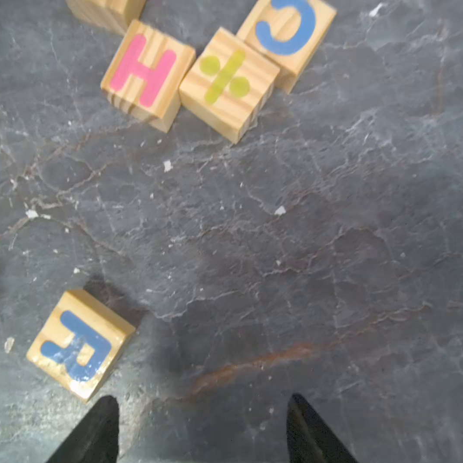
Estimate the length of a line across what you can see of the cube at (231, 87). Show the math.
Real size: about 3.2 cm
Edge pixels: (196, 62), (260, 108)
Apparent size = sqrt((260 - 196)^2 + (108 - 62)^2) = 79 px
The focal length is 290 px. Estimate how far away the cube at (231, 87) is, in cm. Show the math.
Depth = focal length * real size / apparent size = 290 * 3.2 / 79 = 11.7 cm
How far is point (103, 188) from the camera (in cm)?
13.2
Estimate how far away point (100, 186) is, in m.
0.132
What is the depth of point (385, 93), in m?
0.129
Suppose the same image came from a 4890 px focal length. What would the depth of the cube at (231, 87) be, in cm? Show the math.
Depth = focal length * real size / apparent size = 4890 * 3.2 / 79 = 198.1 cm
